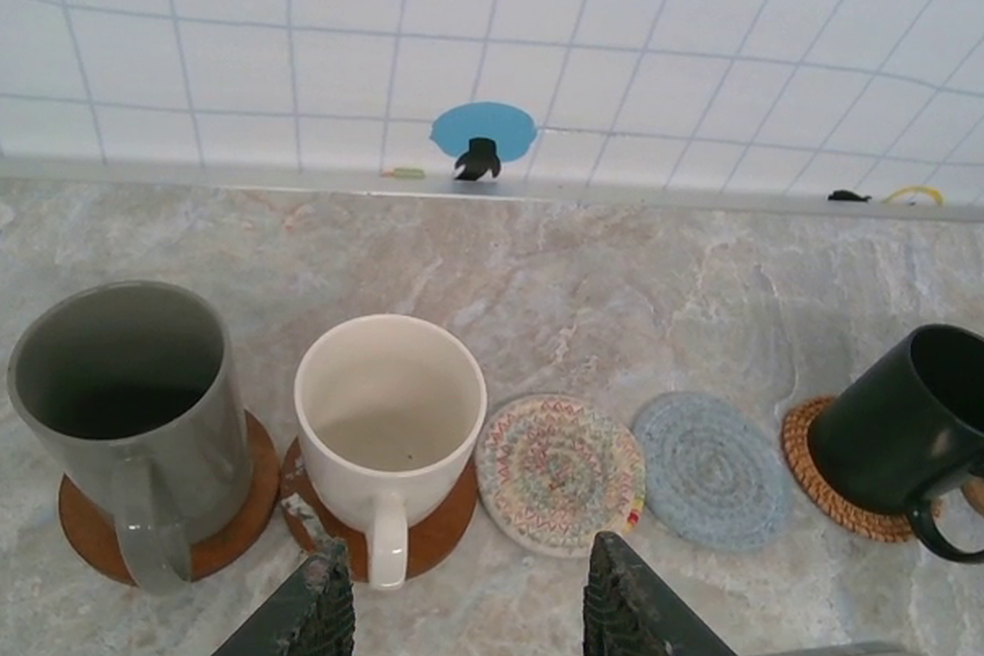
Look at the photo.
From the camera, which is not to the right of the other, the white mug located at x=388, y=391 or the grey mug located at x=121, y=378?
the grey mug
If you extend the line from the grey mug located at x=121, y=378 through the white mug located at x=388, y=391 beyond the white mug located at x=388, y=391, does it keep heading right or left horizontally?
right
